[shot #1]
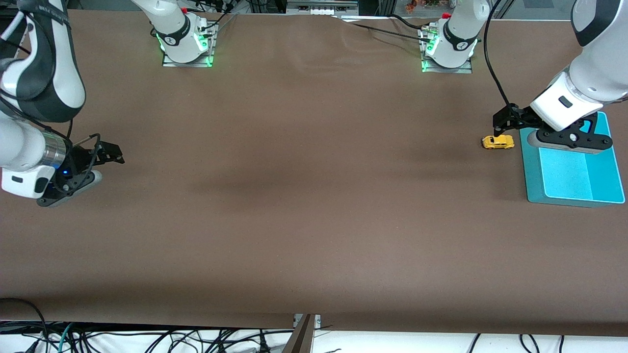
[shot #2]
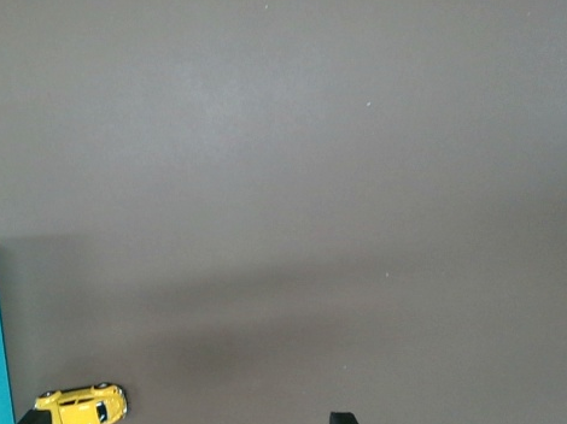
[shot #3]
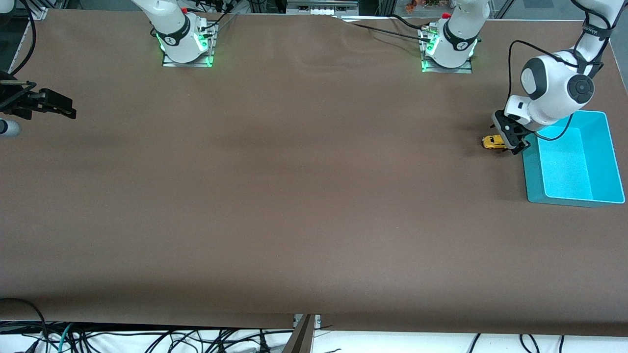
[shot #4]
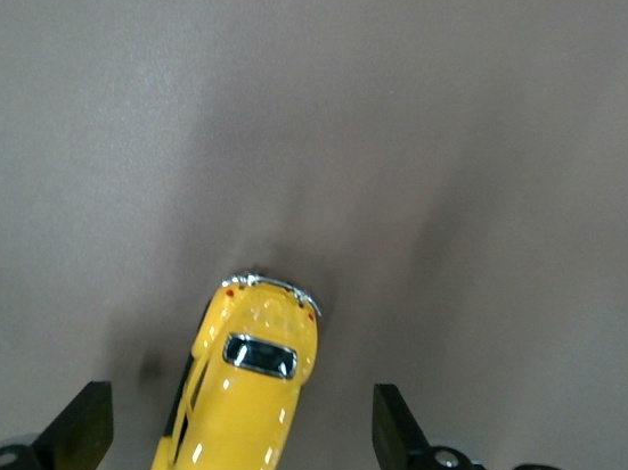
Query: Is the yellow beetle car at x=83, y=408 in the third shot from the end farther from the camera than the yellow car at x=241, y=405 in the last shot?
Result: yes
